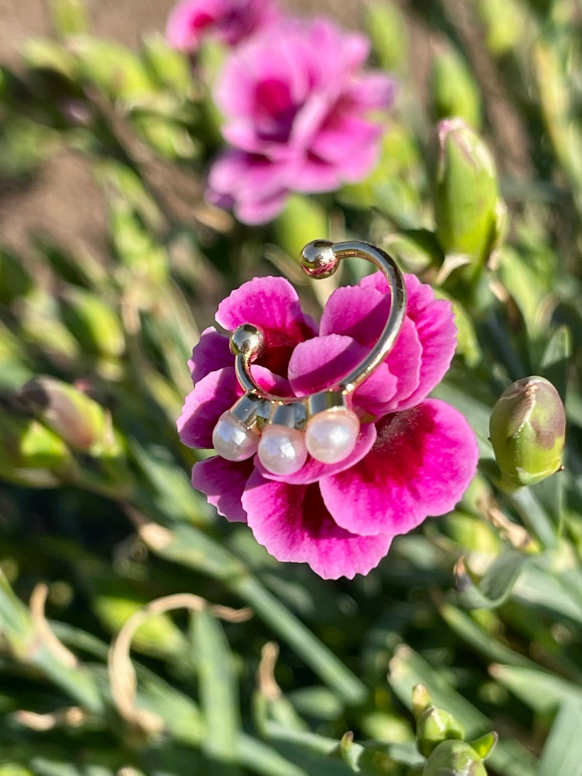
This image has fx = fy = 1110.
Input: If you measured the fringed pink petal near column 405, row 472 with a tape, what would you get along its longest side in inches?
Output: 0.5
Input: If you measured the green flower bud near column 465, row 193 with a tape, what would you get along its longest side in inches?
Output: 0.6
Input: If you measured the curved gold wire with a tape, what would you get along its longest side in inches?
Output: 0.6
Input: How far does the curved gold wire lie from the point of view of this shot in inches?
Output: 3.6
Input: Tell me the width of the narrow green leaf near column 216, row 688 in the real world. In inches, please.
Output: 0.2
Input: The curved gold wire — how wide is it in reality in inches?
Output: 0.4
